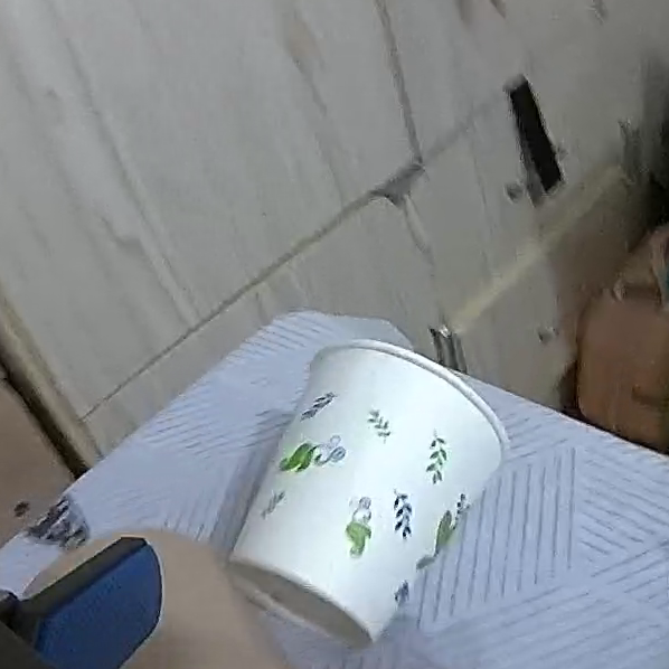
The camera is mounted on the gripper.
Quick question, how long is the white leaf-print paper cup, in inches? 3.5 in.
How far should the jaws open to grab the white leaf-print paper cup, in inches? 2.4 in.
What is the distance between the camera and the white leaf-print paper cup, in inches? 9.8 in.
